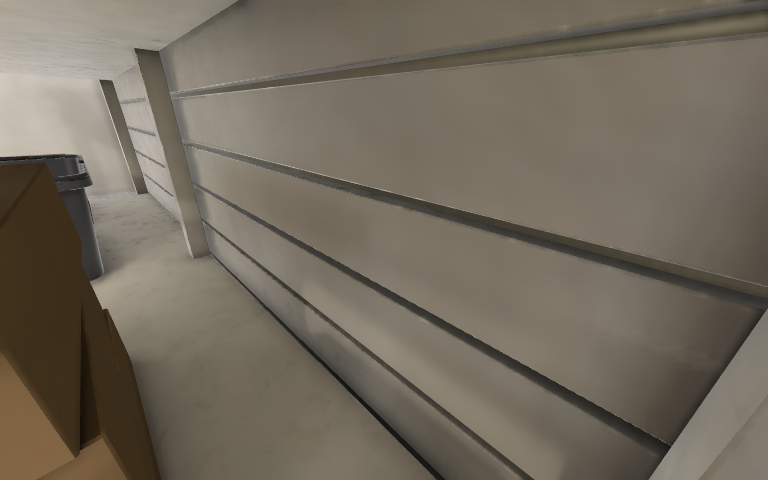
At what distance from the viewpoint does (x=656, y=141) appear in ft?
0.41

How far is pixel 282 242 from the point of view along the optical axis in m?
0.44

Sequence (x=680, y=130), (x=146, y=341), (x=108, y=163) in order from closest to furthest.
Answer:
(x=680, y=130) < (x=146, y=341) < (x=108, y=163)

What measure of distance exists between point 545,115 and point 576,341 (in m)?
0.14

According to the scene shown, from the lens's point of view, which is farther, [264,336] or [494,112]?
[264,336]

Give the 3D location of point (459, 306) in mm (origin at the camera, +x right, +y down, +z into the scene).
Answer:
(62, 54, 229)

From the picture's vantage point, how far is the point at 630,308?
0.15 m

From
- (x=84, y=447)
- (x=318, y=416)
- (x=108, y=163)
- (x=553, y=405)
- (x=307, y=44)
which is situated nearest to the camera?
(x=84, y=447)

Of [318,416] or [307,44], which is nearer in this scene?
[307,44]

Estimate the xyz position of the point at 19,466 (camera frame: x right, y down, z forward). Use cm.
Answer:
(-15.7, 9.8, 12.1)

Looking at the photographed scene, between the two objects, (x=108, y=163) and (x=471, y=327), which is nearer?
(x=471, y=327)

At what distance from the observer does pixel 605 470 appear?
0.18 m

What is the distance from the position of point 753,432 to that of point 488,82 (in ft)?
0.60

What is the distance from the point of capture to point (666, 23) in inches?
4.92

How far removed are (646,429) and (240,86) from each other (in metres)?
0.57

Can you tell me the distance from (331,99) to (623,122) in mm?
227

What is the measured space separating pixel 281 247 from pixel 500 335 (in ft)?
1.15

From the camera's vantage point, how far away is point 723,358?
130 millimetres

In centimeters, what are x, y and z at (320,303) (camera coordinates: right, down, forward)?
(-9.2, 9.2, 40.5)

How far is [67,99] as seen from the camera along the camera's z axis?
5.006 feet

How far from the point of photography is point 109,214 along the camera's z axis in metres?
1.05

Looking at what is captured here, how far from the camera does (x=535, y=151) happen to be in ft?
0.53

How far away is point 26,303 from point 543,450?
1.087ft
